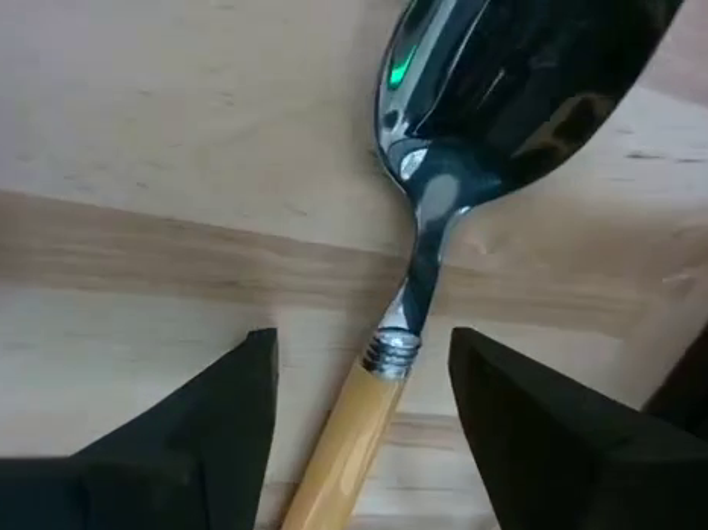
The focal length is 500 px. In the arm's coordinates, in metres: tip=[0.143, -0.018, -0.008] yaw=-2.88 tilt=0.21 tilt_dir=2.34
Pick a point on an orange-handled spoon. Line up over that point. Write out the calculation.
Orange-handled spoon: at (415, 289)
Spot straight below the gripper: (375, 352)
Error right in the picture: about 0.007 m
Error up in the picture: about 0.018 m
Picture right, in the arm's axes = (cos(yaw), sin(yaw)) = (cos(-2.88), sin(-2.88)) = (-0.966, -0.259)
Picture up, in the arm's axes = (-sin(yaw), cos(yaw)) = (0.259, -0.966)
Move = error right * picture right + error up * picture up = 0.007 * (-0.966, -0.259) + 0.018 * (0.259, -0.966) = (-0.002, -0.019) m
Target = tip + move = (0.143, -0.018) + (-0.002, -0.019) = (0.141, -0.037) m
Distance to move = sqrt((-0.002)^2 + (-0.019)^2) = 0.019 m
Lined up before moving (within 0.02 m)? 0.019 < 0.02, so yes
